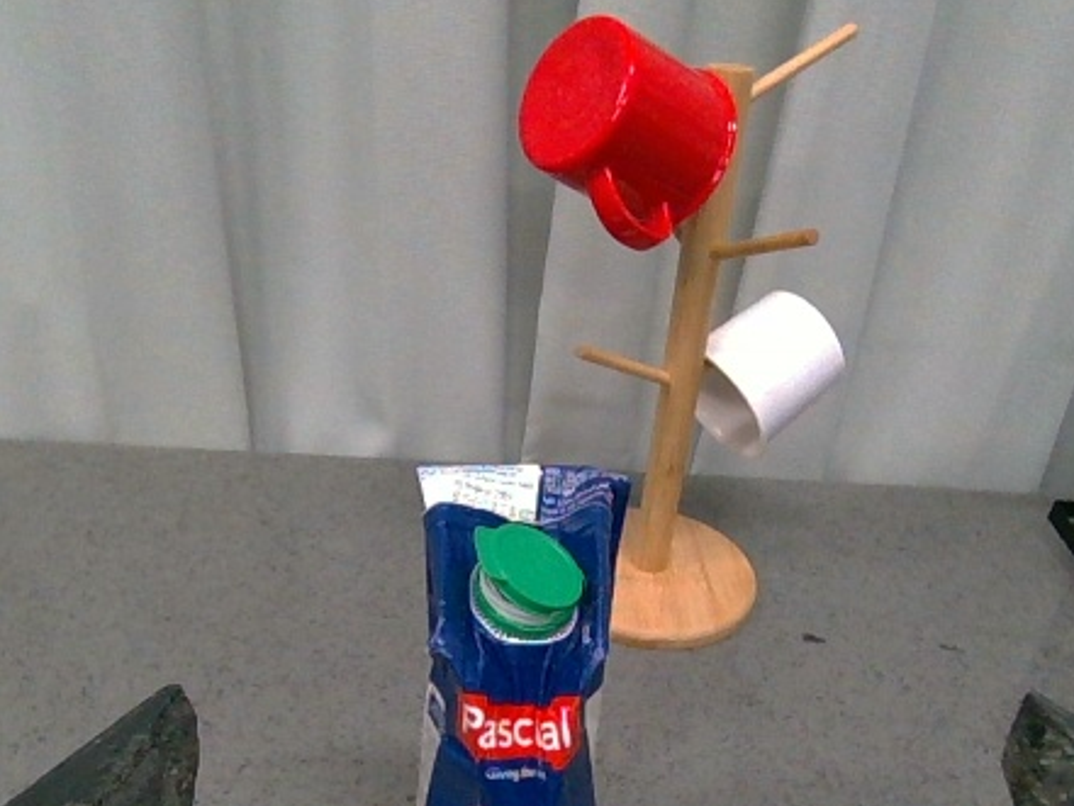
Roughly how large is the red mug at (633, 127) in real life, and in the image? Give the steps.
True size ≈ 9.1 cm
Edges: (547, 49), (707, 194)
Apparent size = √((707 - 547)² + (194 - 49)²) = 216 px
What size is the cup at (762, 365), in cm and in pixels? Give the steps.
True size ≈ 8.8 cm
Edges: (702, 424), (820, 311)
Apparent size = √((820 - 702)² + (424 - 311)²) = 163 px
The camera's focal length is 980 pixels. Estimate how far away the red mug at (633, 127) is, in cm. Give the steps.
Depth = focal length · true size / apparent size = 980 · 9.1 / 216 = 41.3 cm
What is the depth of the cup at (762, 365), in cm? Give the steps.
Depth = focal length · true size / apparent size = 980 · 8.8 / 163 = 52.9 cm
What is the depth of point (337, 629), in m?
0.546
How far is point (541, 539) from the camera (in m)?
0.278
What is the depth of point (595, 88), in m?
0.387
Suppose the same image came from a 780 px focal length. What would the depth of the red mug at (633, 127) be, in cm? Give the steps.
Depth = focal length · true size / apparent size = 780 · 9.1 / 216 = 32.9 cm
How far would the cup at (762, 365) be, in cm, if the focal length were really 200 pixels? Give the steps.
Depth = focal length · true size / apparent size = 200 · 8.8 / 163 = 10.8 cm
